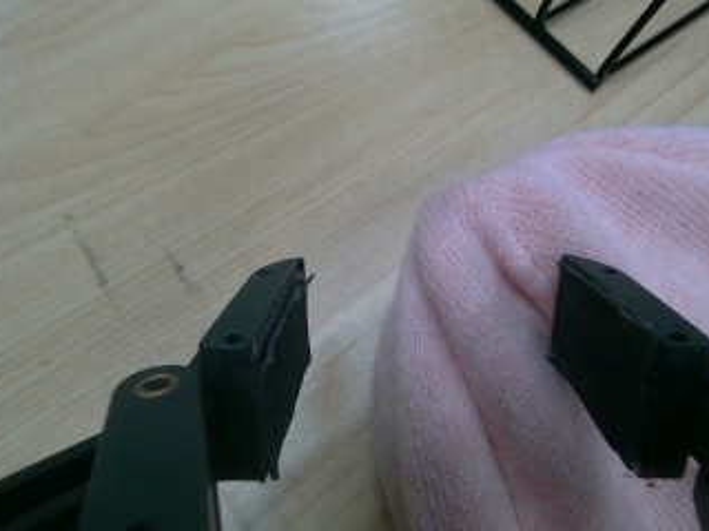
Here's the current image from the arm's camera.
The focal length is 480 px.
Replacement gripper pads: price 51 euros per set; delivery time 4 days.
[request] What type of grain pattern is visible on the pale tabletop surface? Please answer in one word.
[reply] Wood
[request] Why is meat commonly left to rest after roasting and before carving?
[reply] Resting allows the juices to settle within the meat, so that less is lost when it is carved.
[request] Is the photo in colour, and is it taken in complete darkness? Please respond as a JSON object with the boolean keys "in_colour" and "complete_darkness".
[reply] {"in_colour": true, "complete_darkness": false}
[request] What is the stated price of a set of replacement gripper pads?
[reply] The stated price is 51 euros per set.
[request] Is it more than 2.7 inches from the camera to point 672,204? Write 1 for yes and 0 for no.
[reply] 1
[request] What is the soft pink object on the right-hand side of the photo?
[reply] A piece of knitted fabric
